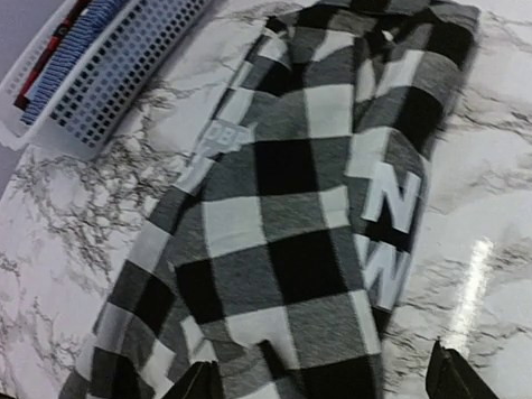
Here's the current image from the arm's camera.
Does the white slotted plastic basket seen at (x=92, y=99) lie farther from the camera than the cloth seen at (x=267, y=266), or closer to it?
a: farther
b: closer
a
To place the white slotted plastic basket seen at (x=92, y=99) at the cloth seen at (x=267, y=266), would a person move it down or up in the picture?
a: up
b: down
b
In the camera view, which horizontal direction from the cloth seen at (x=267, y=266) is the gripper in?
a: left
b: right
b
To line up sideways with the white slotted plastic basket seen at (x=92, y=99), should the gripper move to the left or to the right?
a: left
b: right
a
